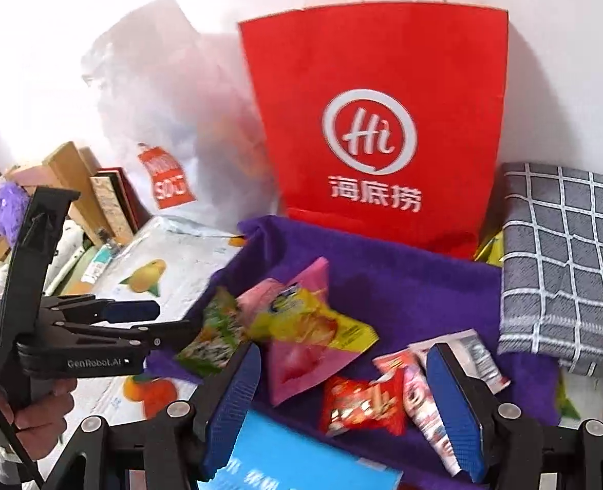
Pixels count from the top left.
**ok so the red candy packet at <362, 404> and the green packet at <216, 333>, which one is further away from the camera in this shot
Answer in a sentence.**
Comparing how far the red candy packet at <362, 404> and the green packet at <216, 333> are from the camera, the farther is the green packet.

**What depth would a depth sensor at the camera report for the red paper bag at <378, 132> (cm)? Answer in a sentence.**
From the lens, the red paper bag at <378, 132> is about 25.5 cm away.

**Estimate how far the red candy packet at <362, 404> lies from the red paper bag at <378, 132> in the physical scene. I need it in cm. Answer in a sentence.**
As the crow flies, the red paper bag at <378, 132> to the red candy packet at <362, 404> is 22.3 cm.

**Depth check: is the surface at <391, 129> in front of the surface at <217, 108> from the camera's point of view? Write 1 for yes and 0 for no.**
1

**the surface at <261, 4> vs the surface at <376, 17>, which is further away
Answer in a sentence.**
Depth comparison of the surface at <261, 4> and the surface at <376, 17>: the farther is the surface at <261, 4>.

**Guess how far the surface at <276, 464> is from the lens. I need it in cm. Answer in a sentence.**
The surface at <276, 464> appears at a camera distance of 16.6 cm.

